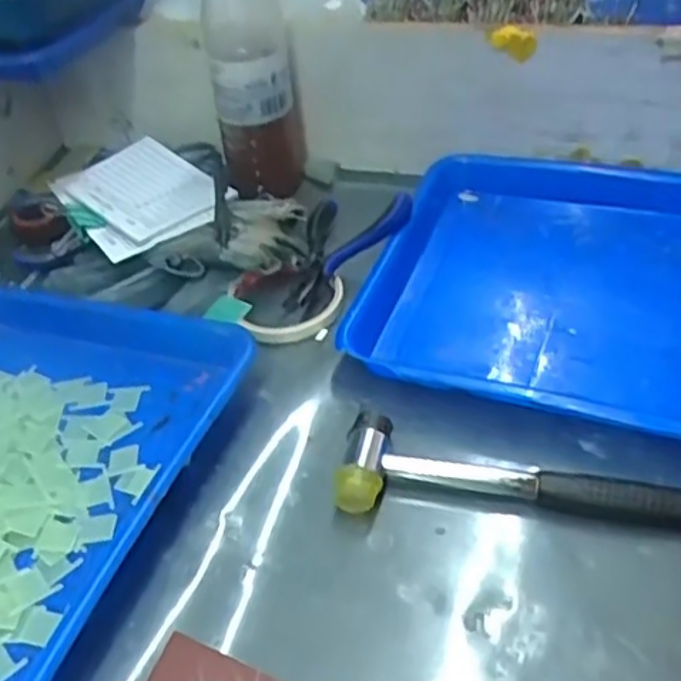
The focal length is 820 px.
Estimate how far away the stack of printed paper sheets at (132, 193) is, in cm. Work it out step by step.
Edge pixels: (86, 234), (208, 175)
Actual size ≈ 11.3 cm
Apparent size = √((208 - 86)² + (234 - 175)²) = 136 px
Depth = focal length × actual size / apparent size = 820 × 11.3 / 136 = 68.1 cm
